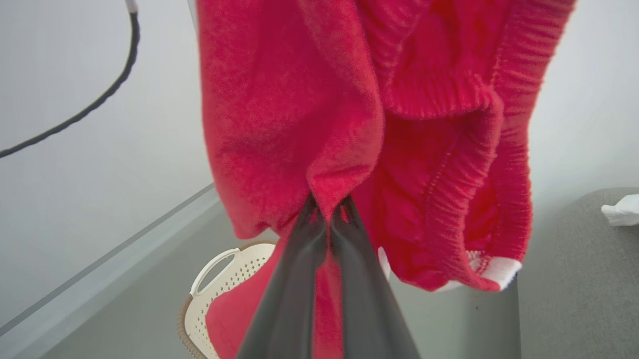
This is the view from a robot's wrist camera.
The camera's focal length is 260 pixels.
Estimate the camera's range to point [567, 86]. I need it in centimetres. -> Its depth is about 38.2 cm.
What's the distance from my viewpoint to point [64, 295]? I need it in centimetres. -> It's 53.6 cm away.
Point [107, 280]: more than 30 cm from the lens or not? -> yep
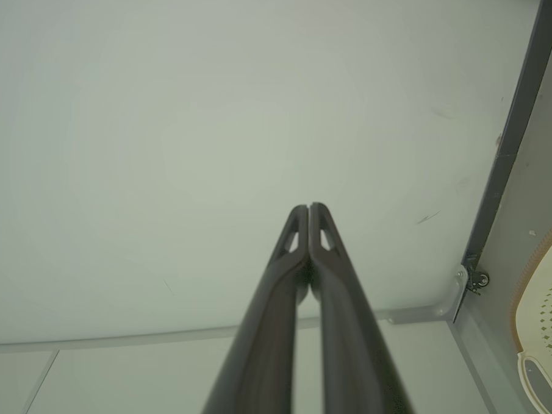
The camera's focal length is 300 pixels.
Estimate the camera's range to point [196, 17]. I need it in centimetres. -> Its depth is about 45.0 cm.
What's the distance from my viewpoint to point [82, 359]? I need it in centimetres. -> It's 86.7 cm away.
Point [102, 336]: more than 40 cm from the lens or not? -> yep
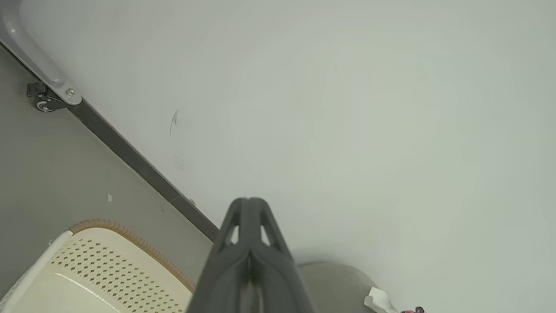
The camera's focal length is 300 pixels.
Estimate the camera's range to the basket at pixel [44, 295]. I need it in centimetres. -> Its depth is about 40.9 cm.
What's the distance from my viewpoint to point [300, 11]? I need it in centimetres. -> It's 49.4 cm away.
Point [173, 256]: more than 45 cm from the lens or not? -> yep
